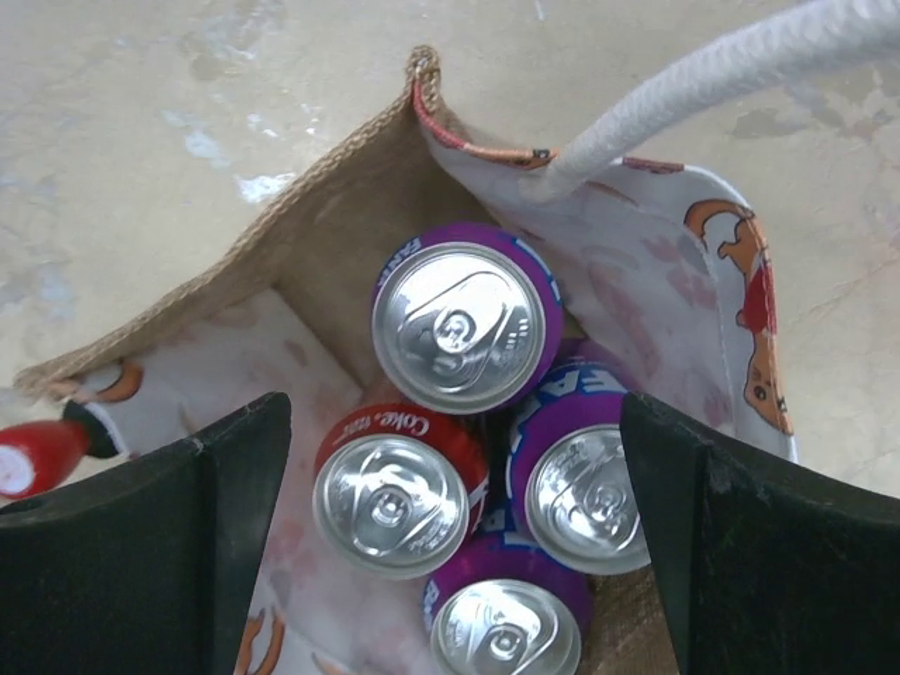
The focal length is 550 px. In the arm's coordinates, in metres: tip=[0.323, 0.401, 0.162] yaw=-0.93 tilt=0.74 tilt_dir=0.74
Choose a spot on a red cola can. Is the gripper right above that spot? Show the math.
Red cola can: pixel (401, 467)
Where the gripper would land: (462, 384)
Offset right in the picture: about -0.022 m
Offset up in the picture: about -0.029 m
Picture right, in the arm's axes = (cos(yaw), sin(yaw)) = (cos(-0.93), sin(-0.93)) = (0.598, -0.802)
Picture up, in the arm's axes = (-sin(yaw), cos(yaw)) = (0.802, 0.598)
Move = offset right * picture right + offset up * picture up = -0.022 * (0.598, -0.802) + (-0.029) * (0.802, 0.598) = (-0.036, 0.000) m
Goal = tip + move = (0.323, 0.401) + (-0.036, 0.000) = (0.287, 0.401) m
Distance to move = sqrt((-0.036)^2 + 0.000^2) = 0.036 m
Lined up (within 0.02 m)? 0.036 >= 0.02, so no
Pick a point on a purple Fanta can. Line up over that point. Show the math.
Purple Fanta can: pixel (467, 308)
Where the gripper would land: (462, 384)
Offset right in the picture: about 0.002 m
Offset up in the picture: about 0.024 m
Picture right, in the arm's axes = (cos(yaw), sin(yaw)) = (cos(-0.93), sin(-0.93)) = (0.598, -0.802)
Picture up, in the arm's axes = (-sin(yaw), cos(yaw)) = (0.802, 0.598)
Move = offset right * picture right + offset up * picture up = 0.002 * (0.598, -0.802) + 0.024 * (0.802, 0.598) = (0.020, 0.013) m
Goal = tip + move = (0.323, 0.401) + (0.020, 0.013) = (0.343, 0.414) m
Distance to move = sqrt(0.020^2 + 0.013^2) = 0.024 m
Lined up already (within 0.02 m)? 0.024 >= 0.02, so no
